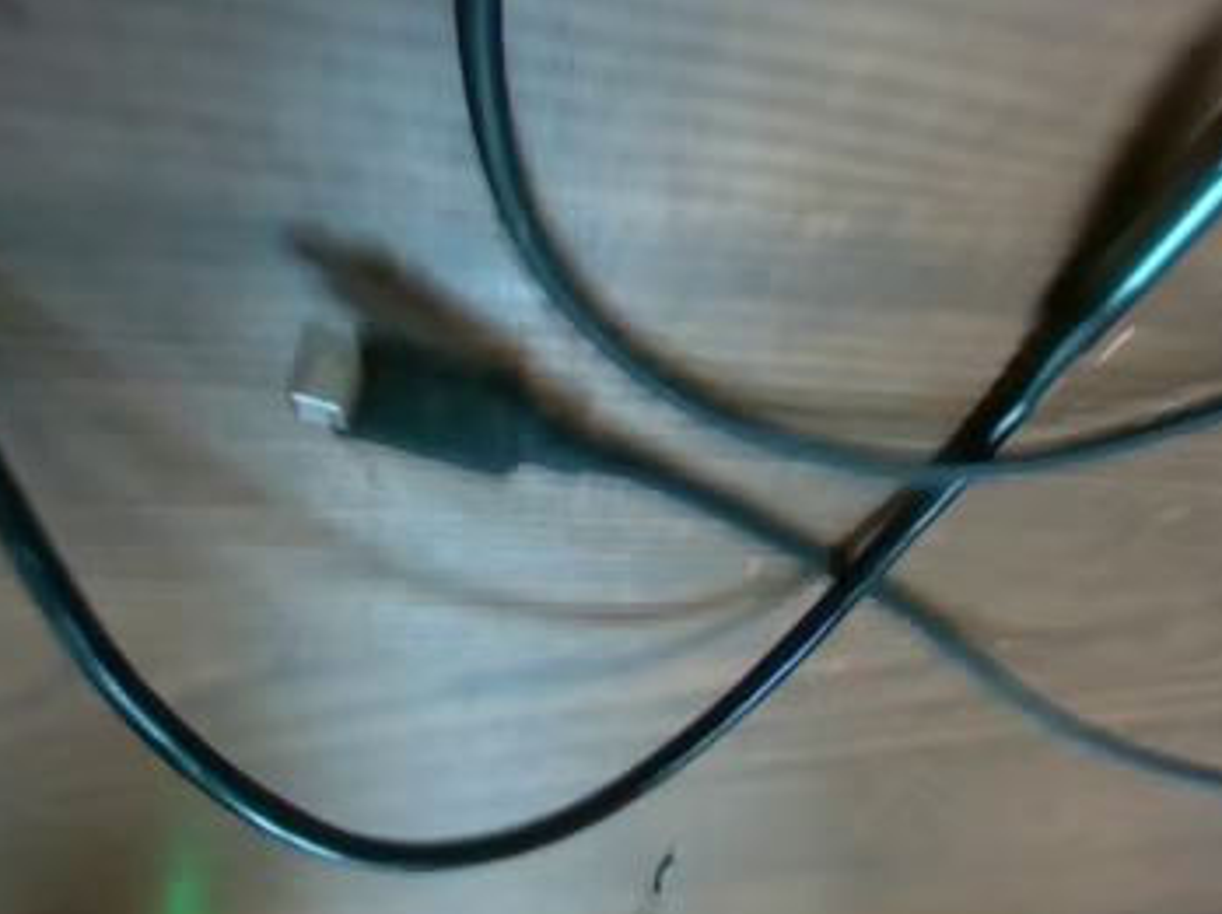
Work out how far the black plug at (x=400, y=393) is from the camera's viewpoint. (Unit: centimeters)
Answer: 12.8
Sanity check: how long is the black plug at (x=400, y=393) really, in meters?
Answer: 0.040
